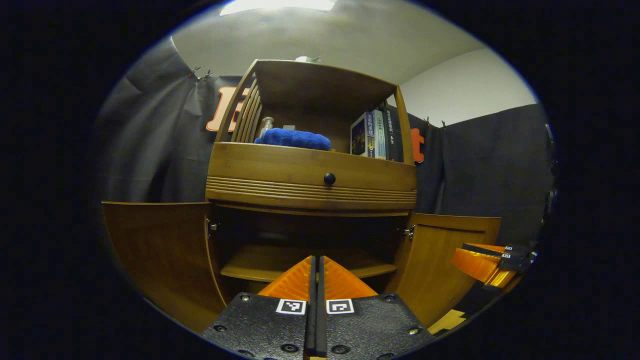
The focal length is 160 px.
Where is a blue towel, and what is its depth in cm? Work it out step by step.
Position in the image: (276, 136)
Endpoints: (262, 135), (330, 142)
Span in the image = sqrt((330 - 262)^2 + (142 - 135)^2) = 68 px
True span ≈ 16.6 cm
Distance from the camera = focal length * true span / span in the image = 160 * 16.6 / 68 = 39.1 cm
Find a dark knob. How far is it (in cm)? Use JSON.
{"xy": [330, 178], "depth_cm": 32.7}
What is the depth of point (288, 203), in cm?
31.1
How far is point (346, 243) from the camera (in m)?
0.668
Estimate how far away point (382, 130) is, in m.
0.518
